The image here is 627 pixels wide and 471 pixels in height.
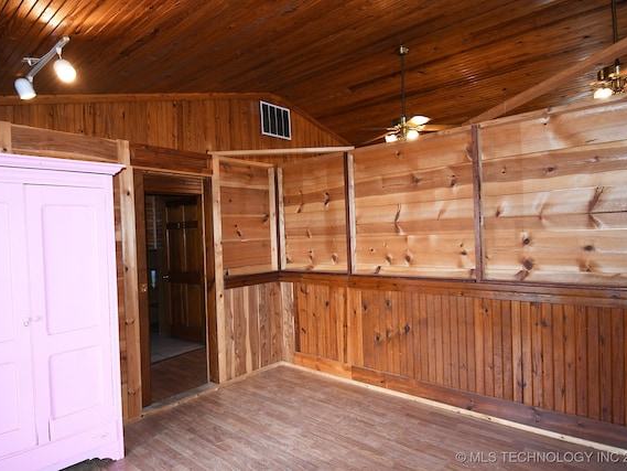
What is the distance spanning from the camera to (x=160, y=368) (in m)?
4.47

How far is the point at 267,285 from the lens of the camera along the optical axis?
440cm

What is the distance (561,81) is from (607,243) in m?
1.14

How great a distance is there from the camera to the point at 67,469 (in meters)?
2.48

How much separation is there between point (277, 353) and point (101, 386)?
2185 mm

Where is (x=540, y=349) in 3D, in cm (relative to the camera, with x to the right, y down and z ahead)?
(159, 80, 281)

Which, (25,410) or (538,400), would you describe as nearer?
(25,410)

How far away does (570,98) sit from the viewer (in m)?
5.34

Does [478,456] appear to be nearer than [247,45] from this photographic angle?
Yes

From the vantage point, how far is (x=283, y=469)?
2.46 m

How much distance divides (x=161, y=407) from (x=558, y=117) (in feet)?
12.5

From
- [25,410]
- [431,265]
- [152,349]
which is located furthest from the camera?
[152,349]

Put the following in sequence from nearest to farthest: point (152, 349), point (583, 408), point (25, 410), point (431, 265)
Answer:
point (25, 410) → point (583, 408) → point (431, 265) → point (152, 349)

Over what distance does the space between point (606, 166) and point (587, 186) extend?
0.16m

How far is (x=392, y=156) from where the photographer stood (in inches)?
138

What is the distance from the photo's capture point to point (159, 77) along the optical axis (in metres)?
3.63

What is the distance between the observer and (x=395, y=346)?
3.57 meters

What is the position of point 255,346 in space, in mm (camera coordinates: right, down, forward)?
(-635, 1205, 4262)

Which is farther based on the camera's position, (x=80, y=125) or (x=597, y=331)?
(x=80, y=125)

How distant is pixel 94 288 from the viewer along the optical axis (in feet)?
8.31

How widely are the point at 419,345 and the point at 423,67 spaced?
285 cm

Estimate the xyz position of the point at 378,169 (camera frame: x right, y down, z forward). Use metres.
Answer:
(0.59, -0.60, 3.61)

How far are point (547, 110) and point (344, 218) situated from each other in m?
1.88
